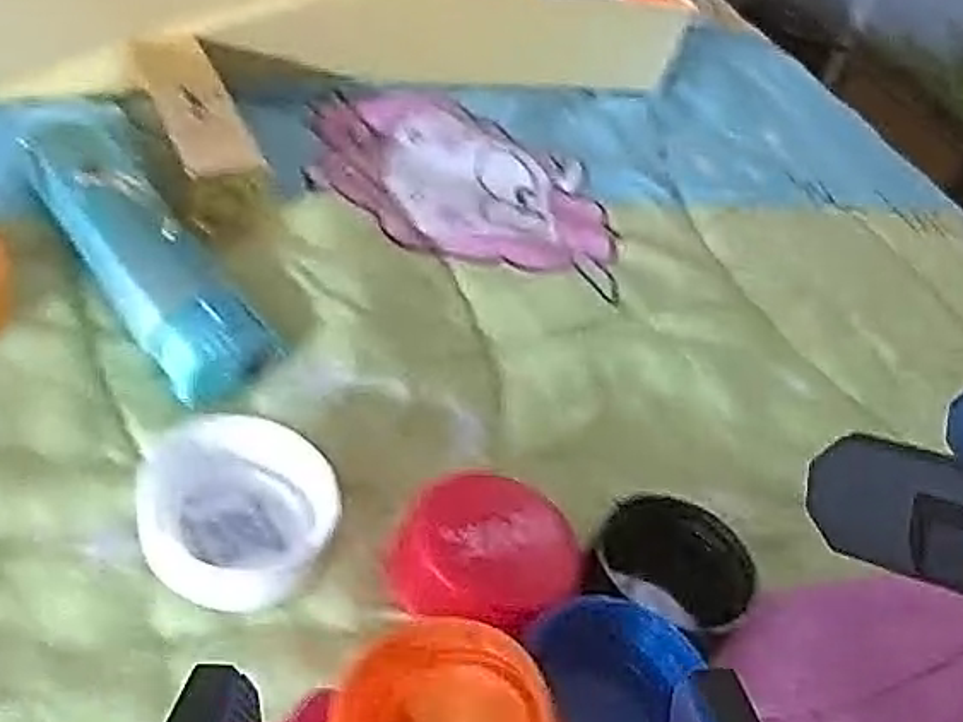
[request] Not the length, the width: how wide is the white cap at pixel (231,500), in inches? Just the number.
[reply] 1.2
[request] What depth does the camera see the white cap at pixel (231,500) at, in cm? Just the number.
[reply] 16.7
